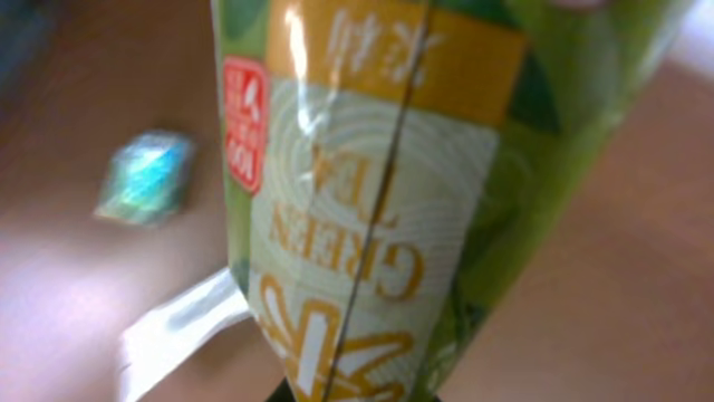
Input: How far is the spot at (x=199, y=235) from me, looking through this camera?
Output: Roughly 35.6 centimetres from the viewpoint.
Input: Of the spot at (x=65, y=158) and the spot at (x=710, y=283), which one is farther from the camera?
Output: The spot at (x=65, y=158) lies farther out.
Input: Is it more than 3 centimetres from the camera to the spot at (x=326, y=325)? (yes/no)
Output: yes
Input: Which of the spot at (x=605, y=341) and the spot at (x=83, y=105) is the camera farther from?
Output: That would be the spot at (x=83, y=105).
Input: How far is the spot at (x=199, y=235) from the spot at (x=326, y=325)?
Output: I'd say 32.7 centimetres.
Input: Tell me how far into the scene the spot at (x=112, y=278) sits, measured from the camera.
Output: Approximately 36.4 centimetres.
